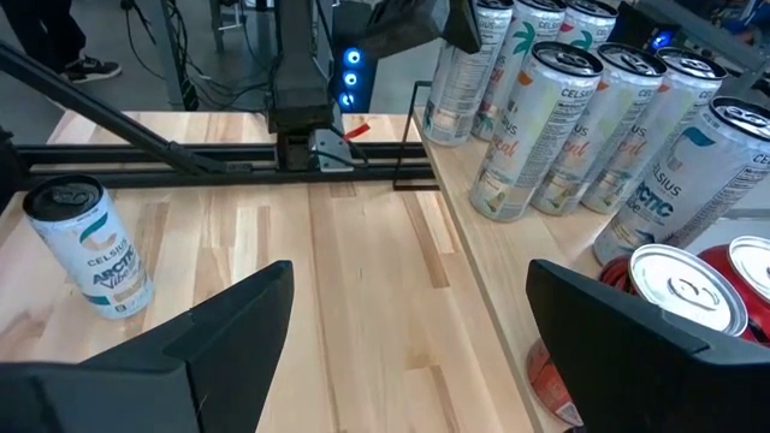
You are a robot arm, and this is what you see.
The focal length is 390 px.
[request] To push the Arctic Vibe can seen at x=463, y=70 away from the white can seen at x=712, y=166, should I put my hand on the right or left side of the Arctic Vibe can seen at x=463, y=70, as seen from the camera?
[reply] right
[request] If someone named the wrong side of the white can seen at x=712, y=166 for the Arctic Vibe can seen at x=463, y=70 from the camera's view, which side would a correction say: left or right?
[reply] left
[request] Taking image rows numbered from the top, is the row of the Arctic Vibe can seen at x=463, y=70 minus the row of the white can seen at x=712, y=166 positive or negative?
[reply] negative
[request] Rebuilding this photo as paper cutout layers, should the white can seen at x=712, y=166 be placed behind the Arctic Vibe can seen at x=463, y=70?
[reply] no
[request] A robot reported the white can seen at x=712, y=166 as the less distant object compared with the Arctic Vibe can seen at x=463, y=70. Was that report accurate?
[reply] yes
